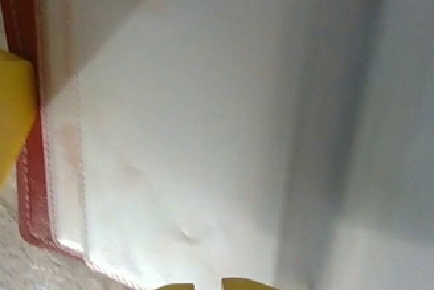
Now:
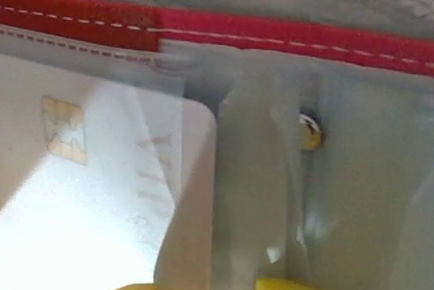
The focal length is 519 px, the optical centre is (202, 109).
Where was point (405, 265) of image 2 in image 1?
out of view
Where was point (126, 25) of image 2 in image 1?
out of view
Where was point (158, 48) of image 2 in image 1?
out of view
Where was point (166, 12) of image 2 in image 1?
out of view
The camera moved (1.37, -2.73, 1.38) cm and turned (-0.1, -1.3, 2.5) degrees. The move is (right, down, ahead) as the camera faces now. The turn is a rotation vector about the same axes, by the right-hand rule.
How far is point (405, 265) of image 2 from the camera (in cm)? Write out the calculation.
In image 1: out of view, so can't triangulate
Depth by eye ≈ 7.7 cm
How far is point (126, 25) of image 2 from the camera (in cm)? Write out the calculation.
In image 1: out of view, so can't triangulate
Depth by eye ≈ 7.8 cm
